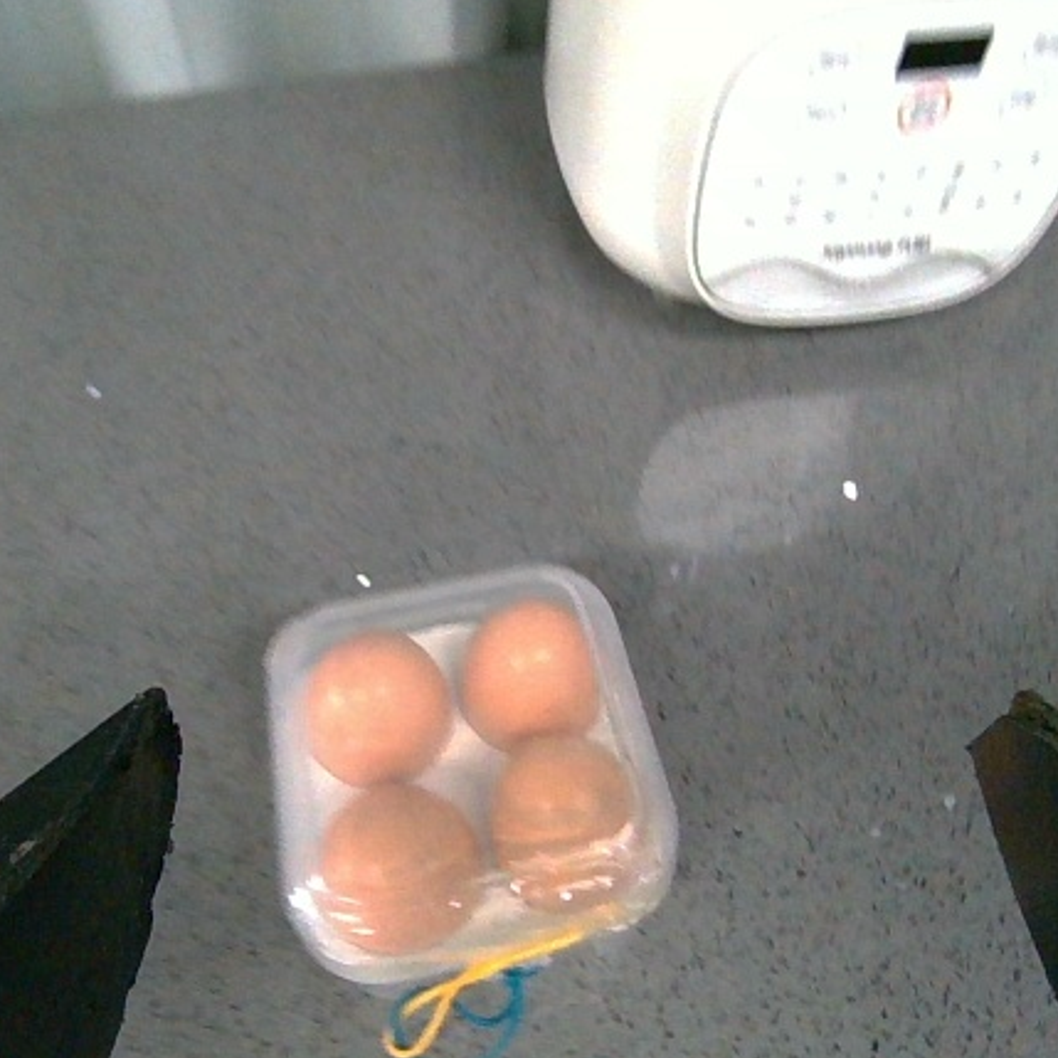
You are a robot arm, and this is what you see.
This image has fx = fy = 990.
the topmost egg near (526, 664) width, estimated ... 3.7 cm.
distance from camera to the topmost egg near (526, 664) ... 26.9 cm.
